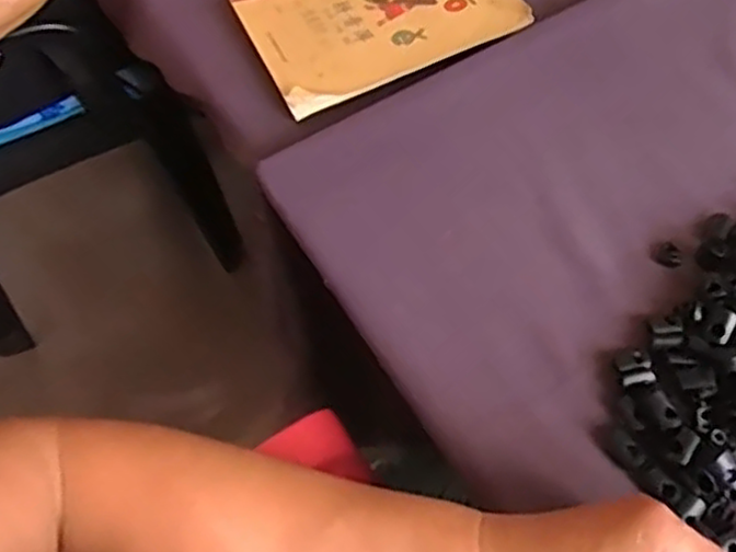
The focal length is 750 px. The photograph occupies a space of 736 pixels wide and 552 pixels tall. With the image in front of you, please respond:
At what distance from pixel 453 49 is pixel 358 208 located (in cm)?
17.7

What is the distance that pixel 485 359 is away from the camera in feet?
1.438

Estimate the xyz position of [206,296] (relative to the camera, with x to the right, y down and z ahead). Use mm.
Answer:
(-233, 25, 1147)

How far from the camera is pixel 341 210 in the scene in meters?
0.487

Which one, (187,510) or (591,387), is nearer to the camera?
(187,510)

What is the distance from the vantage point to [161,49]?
659 mm

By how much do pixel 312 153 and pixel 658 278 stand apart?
9.43 inches

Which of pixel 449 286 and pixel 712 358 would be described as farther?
pixel 449 286

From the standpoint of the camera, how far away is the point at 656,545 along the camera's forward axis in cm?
31.0

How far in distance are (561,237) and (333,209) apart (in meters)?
0.148

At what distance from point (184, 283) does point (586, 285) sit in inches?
31.42

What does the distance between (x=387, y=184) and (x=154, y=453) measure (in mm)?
224

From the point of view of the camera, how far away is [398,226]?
19.02 inches

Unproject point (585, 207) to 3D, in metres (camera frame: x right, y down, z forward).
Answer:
(0.144, -0.046, 0.481)

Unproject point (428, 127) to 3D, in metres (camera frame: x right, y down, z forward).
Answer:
(0.044, -0.105, 0.516)

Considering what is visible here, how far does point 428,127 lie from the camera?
516 mm

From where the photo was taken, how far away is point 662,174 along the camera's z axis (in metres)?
0.491

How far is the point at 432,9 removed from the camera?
601mm

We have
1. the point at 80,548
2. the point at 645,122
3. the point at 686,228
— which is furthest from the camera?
the point at 645,122

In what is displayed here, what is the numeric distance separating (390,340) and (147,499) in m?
0.168

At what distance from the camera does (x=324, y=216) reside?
19.16 inches

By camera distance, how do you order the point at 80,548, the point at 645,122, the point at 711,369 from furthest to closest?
the point at 645,122 > the point at 711,369 > the point at 80,548

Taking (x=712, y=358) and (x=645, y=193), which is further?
(x=645, y=193)
